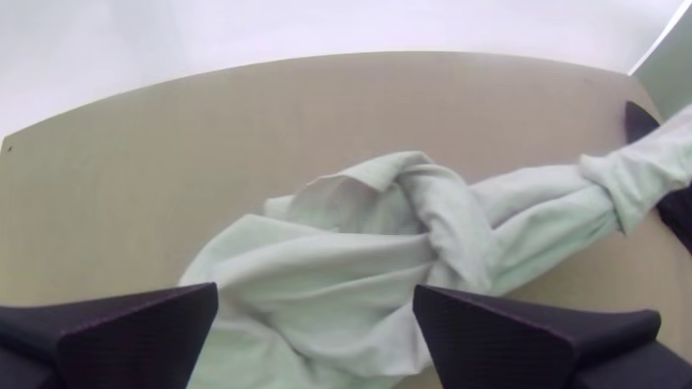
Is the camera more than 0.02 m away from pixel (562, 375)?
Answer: Yes
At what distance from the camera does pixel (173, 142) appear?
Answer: 0.286 m
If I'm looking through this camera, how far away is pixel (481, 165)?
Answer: 0.326 m
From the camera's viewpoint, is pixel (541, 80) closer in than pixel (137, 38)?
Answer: No
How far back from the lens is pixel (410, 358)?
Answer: 0.183 m
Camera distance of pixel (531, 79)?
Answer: 0.408 m
